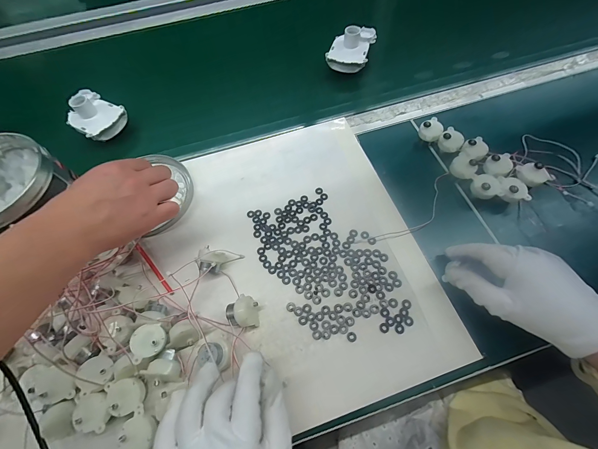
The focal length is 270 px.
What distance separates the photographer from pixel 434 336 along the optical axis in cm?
30.7

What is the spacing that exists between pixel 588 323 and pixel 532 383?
39.7cm

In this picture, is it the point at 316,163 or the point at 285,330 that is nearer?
the point at 285,330

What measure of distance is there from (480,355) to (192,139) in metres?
0.972

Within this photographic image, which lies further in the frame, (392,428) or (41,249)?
(392,428)

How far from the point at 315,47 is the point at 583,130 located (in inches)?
27.60

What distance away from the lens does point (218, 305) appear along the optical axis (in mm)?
331

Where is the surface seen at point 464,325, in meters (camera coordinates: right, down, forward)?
(0.188, 0.115, 0.311)

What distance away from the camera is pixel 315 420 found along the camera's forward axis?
274 millimetres

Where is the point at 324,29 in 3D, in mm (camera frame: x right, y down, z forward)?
(73, -572, 802)

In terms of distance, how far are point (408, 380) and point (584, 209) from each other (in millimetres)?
324

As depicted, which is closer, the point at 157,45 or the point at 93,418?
the point at 93,418

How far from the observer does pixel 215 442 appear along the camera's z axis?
0.690ft

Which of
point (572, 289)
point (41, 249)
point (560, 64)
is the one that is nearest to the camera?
point (41, 249)

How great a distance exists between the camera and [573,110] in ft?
1.420

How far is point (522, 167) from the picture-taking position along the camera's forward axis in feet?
1.213

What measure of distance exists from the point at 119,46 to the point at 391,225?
842 mm

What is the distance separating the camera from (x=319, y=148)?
1.392ft

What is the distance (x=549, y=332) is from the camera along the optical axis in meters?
0.258

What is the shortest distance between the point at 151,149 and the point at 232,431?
35.21 inches

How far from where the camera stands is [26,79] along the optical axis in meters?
0.660

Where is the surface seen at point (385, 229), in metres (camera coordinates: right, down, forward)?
(0.113, 0.007, 0.360)

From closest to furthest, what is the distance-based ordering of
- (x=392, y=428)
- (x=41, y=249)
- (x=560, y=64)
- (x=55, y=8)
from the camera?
1. (x=41, y=249)
2. (x=392, y=428)
3. (x=560, y=64)
4. (x=55, y=8)
